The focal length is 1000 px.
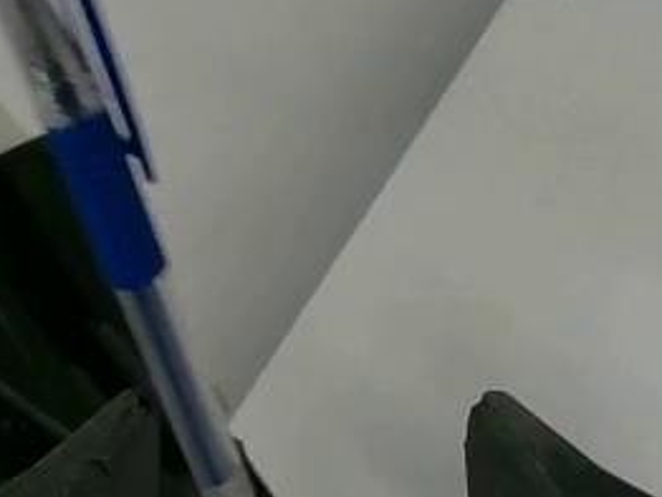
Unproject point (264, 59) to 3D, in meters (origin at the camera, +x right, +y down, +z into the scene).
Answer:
(-0.057, -0.161, 0.849)

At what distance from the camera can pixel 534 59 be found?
0.761 m

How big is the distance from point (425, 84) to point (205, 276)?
0.268m

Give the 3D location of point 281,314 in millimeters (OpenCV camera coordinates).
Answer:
(-46, 61, 923)

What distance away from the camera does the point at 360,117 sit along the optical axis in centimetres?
90.3

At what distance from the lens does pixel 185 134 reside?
83.8 centimetres

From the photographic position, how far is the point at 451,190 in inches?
29.92

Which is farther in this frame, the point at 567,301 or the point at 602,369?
the point at 567,301

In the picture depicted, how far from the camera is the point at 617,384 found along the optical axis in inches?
21.93

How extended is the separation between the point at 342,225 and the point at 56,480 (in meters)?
0.822

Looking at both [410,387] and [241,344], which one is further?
[241,344]

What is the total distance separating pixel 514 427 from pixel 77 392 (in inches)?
5.07

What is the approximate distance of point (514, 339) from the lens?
24.90 inches

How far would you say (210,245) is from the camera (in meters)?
0.874

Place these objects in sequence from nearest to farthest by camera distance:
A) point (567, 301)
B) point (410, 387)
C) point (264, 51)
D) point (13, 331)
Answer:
point (13, 331), point (567, 301), point (410, 387), point (264, 51)

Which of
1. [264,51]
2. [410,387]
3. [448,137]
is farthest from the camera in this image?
[264,51]

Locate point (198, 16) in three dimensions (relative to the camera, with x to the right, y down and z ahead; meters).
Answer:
(-0.108, -0.189, 0.814)

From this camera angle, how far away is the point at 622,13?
70.9cm

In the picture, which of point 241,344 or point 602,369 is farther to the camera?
point 241,344

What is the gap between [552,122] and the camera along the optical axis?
70.9cm

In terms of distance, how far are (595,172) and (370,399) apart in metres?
0.223

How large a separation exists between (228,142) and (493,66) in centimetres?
23.2

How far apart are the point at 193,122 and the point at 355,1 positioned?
178 millimetres
